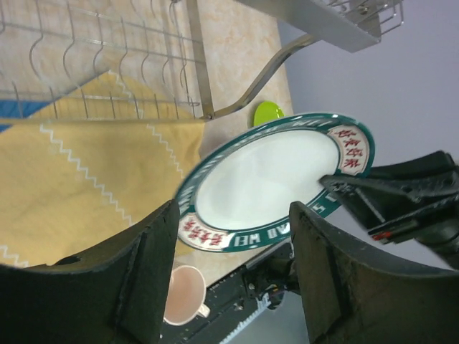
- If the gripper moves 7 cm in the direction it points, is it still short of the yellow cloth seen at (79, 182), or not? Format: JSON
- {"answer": true}
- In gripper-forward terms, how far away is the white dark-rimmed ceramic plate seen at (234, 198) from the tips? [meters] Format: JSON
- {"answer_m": 0.080}
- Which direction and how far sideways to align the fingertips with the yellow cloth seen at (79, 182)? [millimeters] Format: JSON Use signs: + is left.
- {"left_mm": 223}
